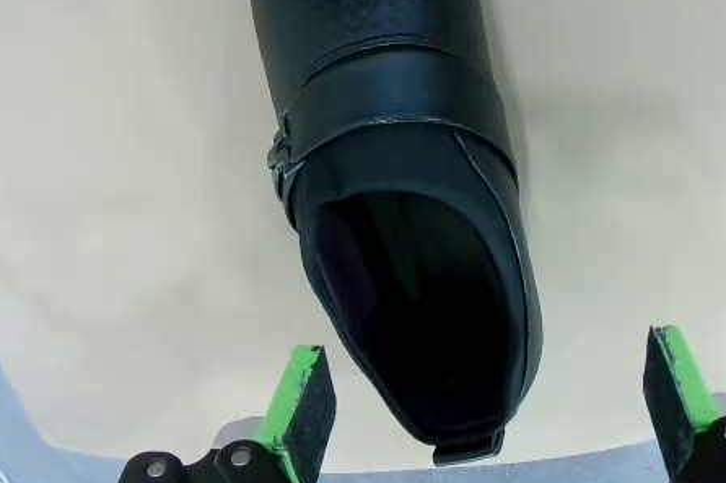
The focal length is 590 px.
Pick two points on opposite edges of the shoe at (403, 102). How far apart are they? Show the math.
Real size ≈ 6.5 cm
Opposite edges: (280, 127), (494, 85)
Size in the image = √((494 - 280)² + (127 - 85)²) = 218 px
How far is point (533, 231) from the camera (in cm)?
24.3
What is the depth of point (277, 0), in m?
0.18
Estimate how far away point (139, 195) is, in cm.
27.7
